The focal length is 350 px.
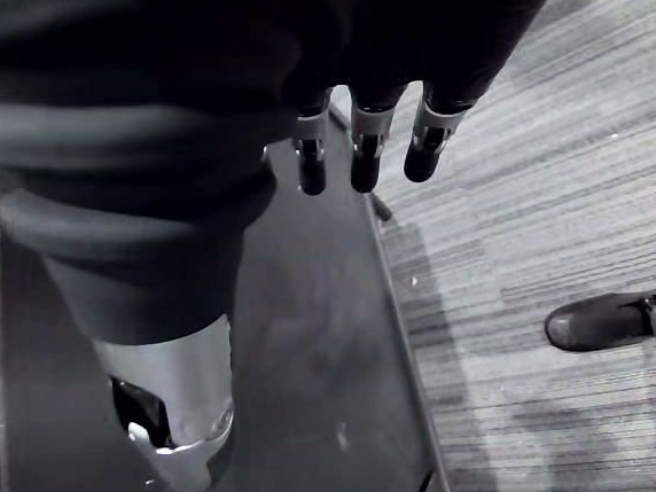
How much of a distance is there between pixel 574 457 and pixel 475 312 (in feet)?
0.754

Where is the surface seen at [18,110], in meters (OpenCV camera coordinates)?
(-0.036, -0.016, 0.039)

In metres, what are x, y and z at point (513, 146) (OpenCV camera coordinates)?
(0.300, -0.162, 0.579)

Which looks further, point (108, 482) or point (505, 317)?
point (505, 317)

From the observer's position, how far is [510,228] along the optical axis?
0.560 m

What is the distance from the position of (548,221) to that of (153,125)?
61.0 cm

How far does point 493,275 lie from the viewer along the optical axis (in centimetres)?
56.1

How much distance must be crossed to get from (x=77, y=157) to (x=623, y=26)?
0.764m

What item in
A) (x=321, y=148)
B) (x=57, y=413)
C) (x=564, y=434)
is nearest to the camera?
(x=57, y=413)

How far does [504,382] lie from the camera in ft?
1.754

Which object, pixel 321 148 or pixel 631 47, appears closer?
pixel 321 148

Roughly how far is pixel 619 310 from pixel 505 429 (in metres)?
0.233

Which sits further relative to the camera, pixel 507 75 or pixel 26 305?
pixel 507 75

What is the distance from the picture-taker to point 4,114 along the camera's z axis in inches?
1.53

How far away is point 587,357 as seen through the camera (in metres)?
0.492

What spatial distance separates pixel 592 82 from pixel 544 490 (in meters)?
0.609

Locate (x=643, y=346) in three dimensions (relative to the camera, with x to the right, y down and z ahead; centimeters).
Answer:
(41.8, 13.4, 46.6)

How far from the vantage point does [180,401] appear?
0.201 feet

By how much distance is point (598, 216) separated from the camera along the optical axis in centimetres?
51.2

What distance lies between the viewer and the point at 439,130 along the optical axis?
0.427ft

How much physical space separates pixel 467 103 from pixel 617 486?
0.613 metres

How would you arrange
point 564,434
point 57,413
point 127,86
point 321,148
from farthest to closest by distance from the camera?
1. point 564,434
2. point 321,148
3. point 57,413
4. point 127,86

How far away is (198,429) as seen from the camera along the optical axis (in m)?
0.066
